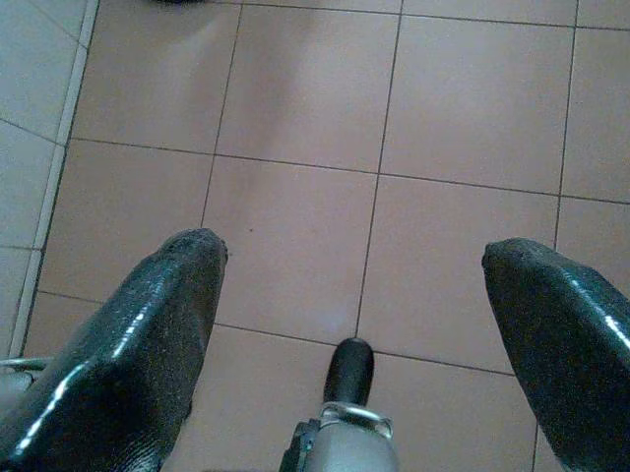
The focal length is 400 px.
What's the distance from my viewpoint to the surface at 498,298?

about 93 millimeters

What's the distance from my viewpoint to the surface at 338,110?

about 705 millimeters

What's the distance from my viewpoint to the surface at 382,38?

about 713 millimeters

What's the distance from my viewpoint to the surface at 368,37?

about 715 millimeters

